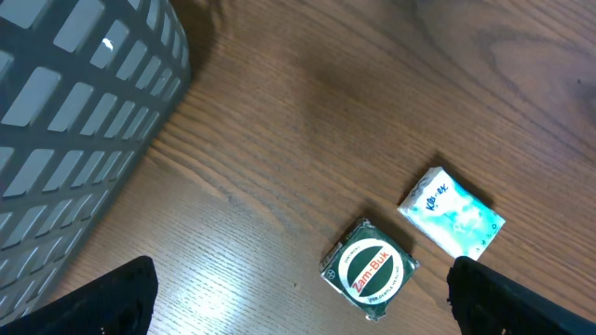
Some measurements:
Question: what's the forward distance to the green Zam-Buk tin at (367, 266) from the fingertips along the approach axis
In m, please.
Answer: 0.126 m

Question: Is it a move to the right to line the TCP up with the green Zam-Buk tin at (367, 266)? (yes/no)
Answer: yes

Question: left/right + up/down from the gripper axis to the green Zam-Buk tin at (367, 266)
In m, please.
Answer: 0.058 m right / 0.119 m down

